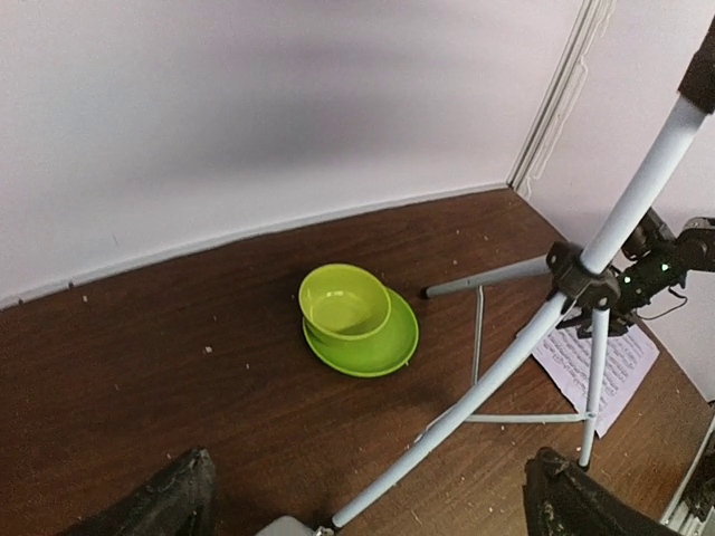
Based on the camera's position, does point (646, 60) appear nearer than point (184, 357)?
No

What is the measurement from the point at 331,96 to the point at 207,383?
422 mm

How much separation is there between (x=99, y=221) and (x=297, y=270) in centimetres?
30.6

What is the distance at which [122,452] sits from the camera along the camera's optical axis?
0.321 m

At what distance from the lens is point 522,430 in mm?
434

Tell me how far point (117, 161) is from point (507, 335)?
1.979 ft

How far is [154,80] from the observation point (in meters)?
0.357

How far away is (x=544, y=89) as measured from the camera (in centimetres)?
70.8

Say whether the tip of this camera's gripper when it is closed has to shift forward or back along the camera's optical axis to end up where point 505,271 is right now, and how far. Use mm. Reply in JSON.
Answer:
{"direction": "forward", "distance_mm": 237}

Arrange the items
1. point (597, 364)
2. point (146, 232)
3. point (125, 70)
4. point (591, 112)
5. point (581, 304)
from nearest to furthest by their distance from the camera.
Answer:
1. point (581, 304)
2. point (597, 364)
3. point (125, 70)
4. point (146, 232)
5. point (591, 112)

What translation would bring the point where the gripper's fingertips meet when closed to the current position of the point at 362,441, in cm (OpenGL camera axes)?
(-0.6, -12.8, -30.2)

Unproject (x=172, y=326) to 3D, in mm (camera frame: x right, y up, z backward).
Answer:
(-252, -61, -442)

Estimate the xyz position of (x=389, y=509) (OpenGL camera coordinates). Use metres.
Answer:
(0.023, -0.242, -0.346)

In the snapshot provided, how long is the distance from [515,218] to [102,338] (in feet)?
2.582

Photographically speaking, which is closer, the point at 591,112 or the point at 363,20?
the point at 363,20

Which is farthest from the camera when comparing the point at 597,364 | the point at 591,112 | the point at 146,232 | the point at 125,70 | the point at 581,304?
the point at 591,112

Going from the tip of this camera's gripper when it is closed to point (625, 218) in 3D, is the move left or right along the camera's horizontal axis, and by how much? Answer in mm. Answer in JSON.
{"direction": "right", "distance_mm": 156}

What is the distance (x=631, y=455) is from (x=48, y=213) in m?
0.898

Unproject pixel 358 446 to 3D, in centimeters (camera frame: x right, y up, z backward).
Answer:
(-1.0, -18.4, -39.0)

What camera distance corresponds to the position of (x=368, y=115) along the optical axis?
55.8cm

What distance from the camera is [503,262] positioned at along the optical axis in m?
0.651

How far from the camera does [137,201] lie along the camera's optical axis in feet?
1.496

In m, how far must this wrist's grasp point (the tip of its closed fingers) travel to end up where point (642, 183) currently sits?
0.208

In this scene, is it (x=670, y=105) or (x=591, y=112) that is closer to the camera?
(x=670, y=105)

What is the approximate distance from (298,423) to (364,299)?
18.3 cm

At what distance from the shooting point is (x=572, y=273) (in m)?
0.223

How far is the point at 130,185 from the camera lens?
17.03 inches
